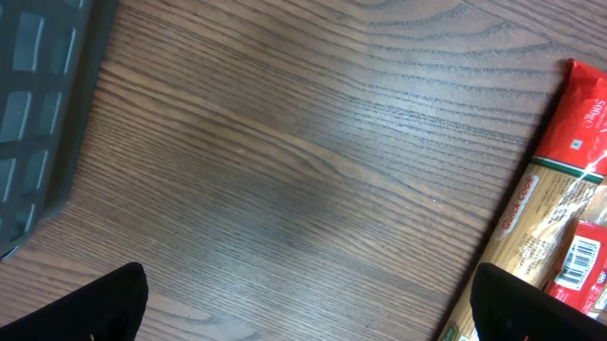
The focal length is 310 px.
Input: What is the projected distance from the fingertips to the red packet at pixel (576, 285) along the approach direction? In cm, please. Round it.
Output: 7 cm.
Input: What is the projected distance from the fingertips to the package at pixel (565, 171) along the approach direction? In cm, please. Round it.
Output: 11 cm.
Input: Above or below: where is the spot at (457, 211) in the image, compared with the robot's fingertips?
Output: Above.
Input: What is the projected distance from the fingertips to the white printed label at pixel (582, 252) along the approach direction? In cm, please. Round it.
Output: 7 cm.
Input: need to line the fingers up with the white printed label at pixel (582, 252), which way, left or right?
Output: Right.
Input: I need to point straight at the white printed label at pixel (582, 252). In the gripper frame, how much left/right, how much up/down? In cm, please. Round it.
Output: Right 17 cm, down 5 cm.
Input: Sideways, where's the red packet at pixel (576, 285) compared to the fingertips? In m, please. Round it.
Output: Right 0.17 m.
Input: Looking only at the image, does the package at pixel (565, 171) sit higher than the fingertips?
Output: Yes.
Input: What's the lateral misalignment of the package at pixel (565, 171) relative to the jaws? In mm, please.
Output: Right 168 mm.
